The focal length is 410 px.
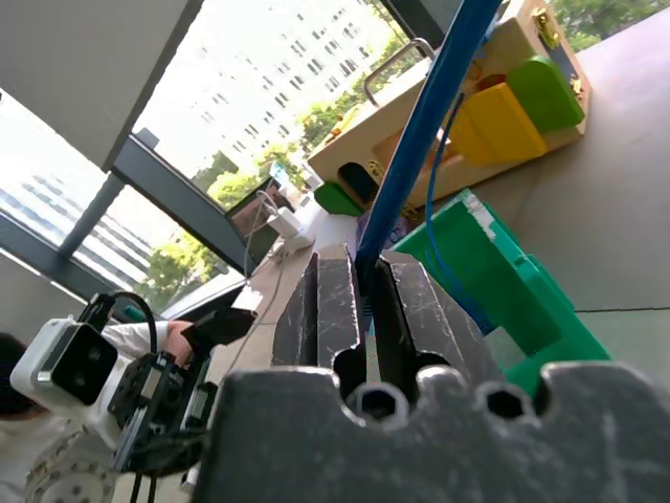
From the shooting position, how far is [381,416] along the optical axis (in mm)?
60

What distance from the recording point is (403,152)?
0.256 ft

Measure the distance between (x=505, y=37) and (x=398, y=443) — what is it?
42.6 centimetres

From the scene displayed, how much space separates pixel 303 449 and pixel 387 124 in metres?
0.527

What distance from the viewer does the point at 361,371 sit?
69 mm

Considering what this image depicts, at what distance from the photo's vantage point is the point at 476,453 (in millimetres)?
47

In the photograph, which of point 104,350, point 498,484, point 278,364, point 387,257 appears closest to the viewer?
point 498,484

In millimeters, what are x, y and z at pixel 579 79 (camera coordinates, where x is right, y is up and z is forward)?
(259, 178, 422)

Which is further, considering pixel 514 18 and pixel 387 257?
pixel 514 18

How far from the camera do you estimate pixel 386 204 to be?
0.275 ft

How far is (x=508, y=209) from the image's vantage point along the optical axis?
0.437 m

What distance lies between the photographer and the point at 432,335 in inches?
2.69

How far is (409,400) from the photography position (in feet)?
0.220

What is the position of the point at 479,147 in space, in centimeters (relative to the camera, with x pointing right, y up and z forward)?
(16.5, 11.3, 45.1)

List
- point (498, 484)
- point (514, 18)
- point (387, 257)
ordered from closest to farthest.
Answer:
point (498, 484)
point (387, 257)
point (514, 18)

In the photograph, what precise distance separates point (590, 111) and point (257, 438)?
1.717 ft

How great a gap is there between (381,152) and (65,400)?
460 mm

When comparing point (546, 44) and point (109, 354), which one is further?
point (546, 44)

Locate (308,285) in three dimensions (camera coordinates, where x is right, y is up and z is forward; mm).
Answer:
(-4, -7, 83)

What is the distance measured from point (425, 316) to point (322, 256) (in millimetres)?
29

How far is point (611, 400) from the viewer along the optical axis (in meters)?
0.052

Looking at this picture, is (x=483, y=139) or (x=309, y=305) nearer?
(x=309, y=305)

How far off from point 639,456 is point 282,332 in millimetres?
52
